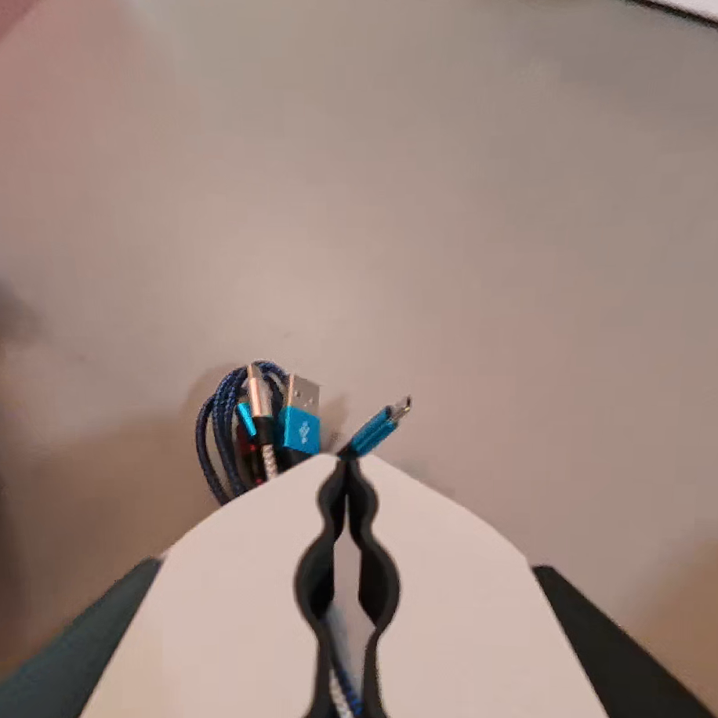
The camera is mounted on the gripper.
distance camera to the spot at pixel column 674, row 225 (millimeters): 234
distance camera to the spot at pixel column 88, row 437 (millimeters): 242
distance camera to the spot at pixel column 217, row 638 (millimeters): 76
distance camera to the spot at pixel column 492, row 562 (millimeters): 93
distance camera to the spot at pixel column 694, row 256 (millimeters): 225
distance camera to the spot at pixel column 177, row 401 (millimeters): 241
